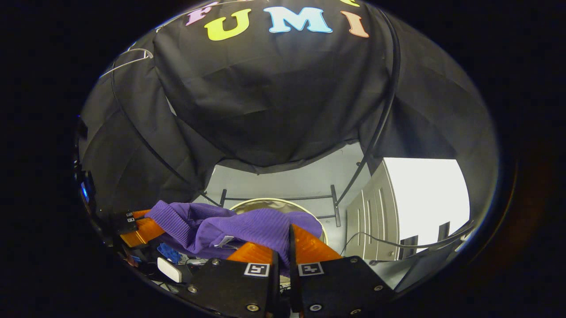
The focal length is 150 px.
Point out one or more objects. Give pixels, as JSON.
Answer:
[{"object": "round laundry hamper", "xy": [265, 204]}]

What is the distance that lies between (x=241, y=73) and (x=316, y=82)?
42.1 centimetres

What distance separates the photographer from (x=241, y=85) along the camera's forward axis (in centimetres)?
66.4

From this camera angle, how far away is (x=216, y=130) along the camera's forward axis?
87.2 cm

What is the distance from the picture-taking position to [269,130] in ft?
2.983

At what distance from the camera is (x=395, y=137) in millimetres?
809

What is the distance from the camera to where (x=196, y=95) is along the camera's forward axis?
2.275 ft

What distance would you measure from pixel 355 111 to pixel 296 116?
1.421 ft

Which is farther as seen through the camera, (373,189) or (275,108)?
(275,108)

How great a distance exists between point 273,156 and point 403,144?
3.319ft

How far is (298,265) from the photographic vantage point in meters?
0.065

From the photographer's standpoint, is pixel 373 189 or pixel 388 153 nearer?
pixel 373 189

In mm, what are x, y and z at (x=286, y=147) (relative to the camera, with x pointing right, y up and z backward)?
(18, 125, -1061)

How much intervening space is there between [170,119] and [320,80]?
1.037 meters

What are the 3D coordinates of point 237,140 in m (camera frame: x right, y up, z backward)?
(-0.327, 0.177, -0.947)

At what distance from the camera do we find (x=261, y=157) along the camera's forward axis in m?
1.105

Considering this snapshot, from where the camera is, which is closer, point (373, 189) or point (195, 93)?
point (373, 189)

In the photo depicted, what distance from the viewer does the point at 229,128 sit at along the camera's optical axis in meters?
0.865
